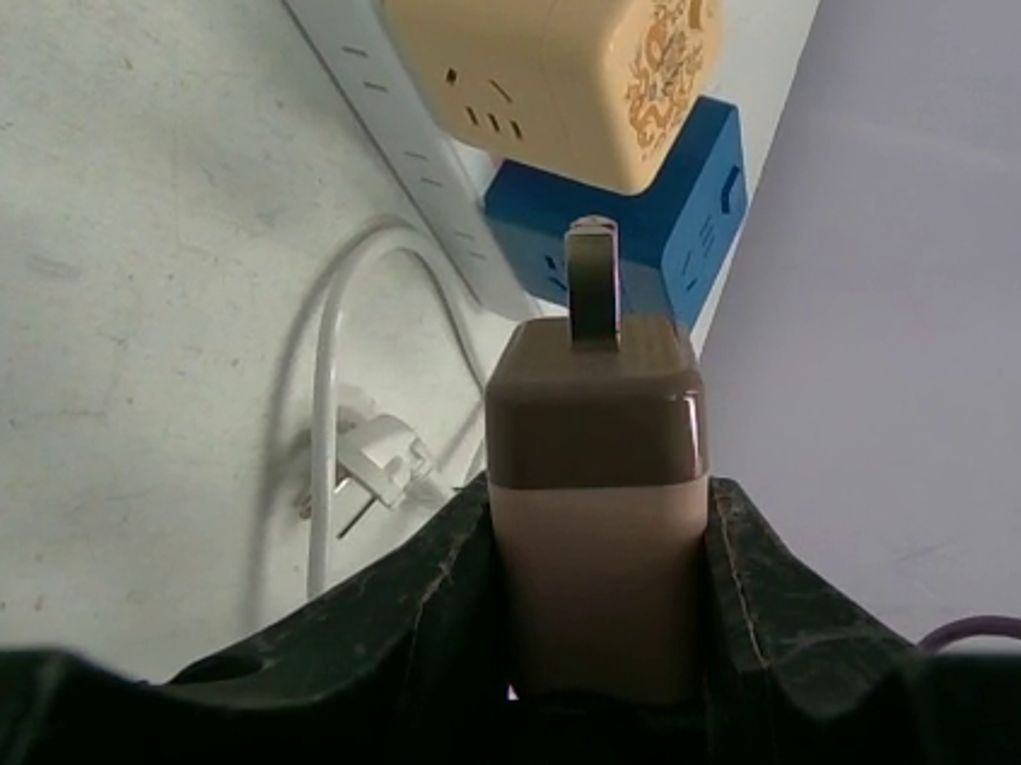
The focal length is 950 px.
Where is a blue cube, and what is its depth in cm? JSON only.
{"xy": [677, 225], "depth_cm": 26.7}
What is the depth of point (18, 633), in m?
0.211
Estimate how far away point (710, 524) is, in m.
0.120
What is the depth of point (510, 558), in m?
0.117
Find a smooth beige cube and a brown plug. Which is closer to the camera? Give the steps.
Smooth beige cube: at (553, 13), depth ≈ 19.5 cm
Brown plug: at (597, 423), depth ≈ 11.1 cm
Compare the depths: 11.1 < 19.5
Closer: brown plug
